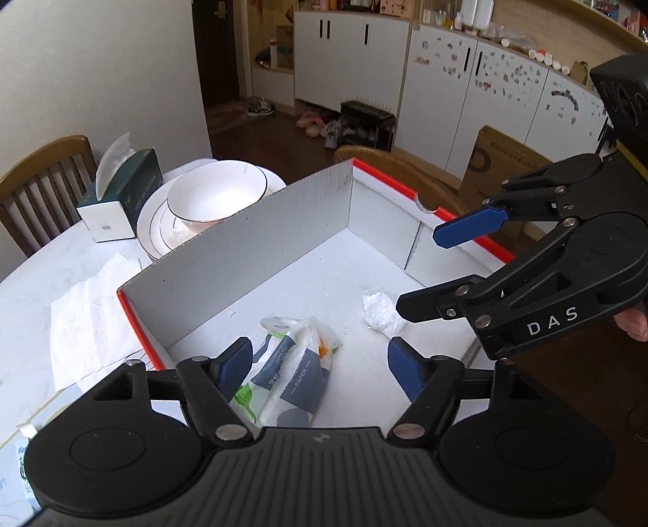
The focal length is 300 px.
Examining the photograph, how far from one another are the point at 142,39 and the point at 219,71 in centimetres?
200.3

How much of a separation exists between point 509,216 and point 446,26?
184.0 centimetres

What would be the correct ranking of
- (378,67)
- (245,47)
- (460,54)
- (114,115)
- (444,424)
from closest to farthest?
(444,424), (114,115), (460,54), (378,67), (245,47)

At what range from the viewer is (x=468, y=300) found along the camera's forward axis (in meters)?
0.121

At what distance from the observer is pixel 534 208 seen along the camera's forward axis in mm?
143

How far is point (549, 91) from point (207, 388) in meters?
1.727

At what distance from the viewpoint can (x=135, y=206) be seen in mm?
373

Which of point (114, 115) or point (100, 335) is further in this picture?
point (114, 115)

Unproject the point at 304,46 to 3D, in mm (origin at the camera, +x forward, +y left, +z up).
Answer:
(1837, 123, 1692)

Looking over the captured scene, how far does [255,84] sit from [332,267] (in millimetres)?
2852

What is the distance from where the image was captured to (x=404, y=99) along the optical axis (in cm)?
162.3

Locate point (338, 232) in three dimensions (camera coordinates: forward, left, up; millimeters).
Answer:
(394, -23, 49)

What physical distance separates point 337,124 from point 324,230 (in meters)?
1.984

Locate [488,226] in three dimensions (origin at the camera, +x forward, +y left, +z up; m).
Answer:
(0.171, -0.106, 0.028)

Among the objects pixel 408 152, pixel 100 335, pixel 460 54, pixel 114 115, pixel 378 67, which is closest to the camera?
pixel 100 335

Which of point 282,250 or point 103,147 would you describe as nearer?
point 282,250

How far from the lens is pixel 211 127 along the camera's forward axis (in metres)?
2.228

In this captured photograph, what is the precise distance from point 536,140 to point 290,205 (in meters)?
1.577

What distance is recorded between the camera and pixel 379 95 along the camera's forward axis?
1.725 m

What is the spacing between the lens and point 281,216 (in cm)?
29.7

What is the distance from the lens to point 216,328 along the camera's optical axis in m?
0.299

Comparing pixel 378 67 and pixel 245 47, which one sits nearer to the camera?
pixel 378 67

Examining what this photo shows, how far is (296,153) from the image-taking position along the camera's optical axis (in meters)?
1.975
